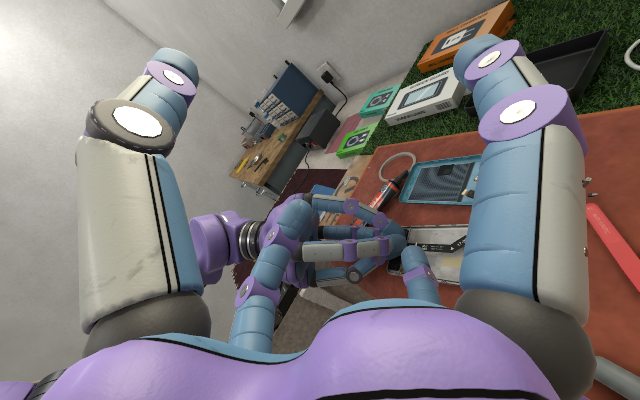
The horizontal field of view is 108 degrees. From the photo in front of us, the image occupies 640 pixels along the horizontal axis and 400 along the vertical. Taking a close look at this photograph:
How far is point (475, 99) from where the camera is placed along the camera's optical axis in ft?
0.310

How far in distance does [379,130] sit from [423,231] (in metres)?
0.321

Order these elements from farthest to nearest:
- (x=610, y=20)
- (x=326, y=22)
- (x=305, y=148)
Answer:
(x=305, y=148)
(x=326, y=22)
(x=610, y=20)

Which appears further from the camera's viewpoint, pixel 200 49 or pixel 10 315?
pixel 10 315

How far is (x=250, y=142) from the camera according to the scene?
173.4 centimetres

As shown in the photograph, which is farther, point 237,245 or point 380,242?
point 237,245

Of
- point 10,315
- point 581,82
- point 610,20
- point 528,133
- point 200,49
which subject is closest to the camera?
point 528,133

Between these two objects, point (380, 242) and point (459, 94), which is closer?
point (380, 242)

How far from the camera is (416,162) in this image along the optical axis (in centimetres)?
38.5

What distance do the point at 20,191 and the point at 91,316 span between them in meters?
2.253

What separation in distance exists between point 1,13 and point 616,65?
2.520 metres

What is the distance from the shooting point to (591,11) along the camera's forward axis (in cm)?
30.3

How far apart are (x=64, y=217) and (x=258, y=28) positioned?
1.747 metres

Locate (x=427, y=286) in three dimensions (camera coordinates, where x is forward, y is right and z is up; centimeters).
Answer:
(17.1, 7.9, -6.4)

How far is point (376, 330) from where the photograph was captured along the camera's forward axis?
2.9 cm

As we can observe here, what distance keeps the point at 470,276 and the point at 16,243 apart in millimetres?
2376

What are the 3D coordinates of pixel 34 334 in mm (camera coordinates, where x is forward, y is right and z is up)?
(1524, -1878, -885)

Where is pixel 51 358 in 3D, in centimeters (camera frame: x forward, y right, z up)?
(157.8, -182.8, -107.9)

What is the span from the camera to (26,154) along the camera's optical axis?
4.625ft

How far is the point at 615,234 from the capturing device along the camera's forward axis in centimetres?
17.6

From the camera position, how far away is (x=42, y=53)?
1.389m

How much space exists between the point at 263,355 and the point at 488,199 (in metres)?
0.068

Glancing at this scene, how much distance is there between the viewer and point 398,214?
35.8 cm
